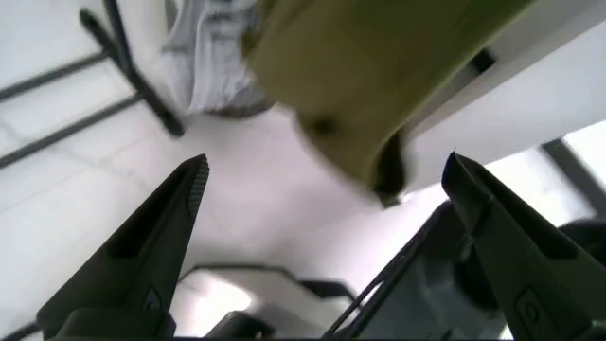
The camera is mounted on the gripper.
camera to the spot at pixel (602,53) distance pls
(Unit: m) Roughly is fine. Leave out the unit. 0.37
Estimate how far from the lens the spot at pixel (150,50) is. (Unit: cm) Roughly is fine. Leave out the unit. 84
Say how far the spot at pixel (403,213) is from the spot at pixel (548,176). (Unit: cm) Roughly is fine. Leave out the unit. 65
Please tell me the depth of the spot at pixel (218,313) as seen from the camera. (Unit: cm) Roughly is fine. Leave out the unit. 49
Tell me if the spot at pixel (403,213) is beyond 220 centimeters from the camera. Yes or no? no
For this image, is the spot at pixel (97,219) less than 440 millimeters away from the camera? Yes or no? no
